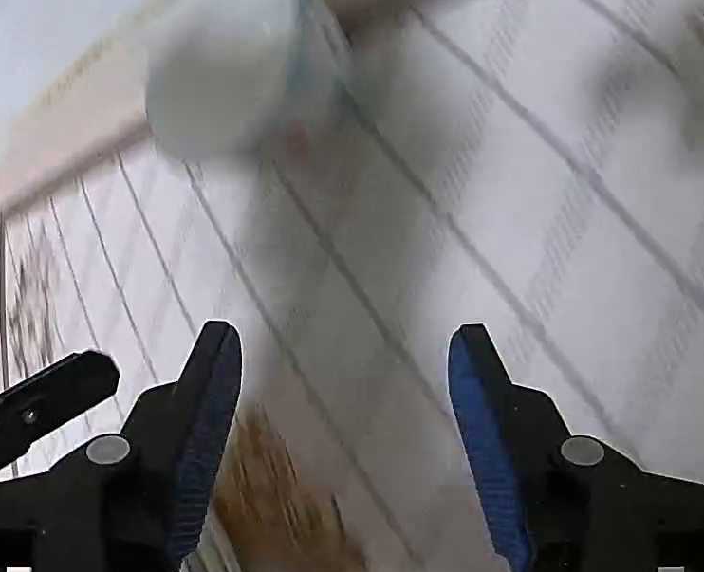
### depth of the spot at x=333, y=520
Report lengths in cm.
28.7 centimeters.

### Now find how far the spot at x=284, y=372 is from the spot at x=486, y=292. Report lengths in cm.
12.1 centimeters.

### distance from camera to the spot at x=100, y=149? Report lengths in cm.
43.7 centimeters.

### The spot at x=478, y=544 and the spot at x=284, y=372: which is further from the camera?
The spot at x=284, y=372.

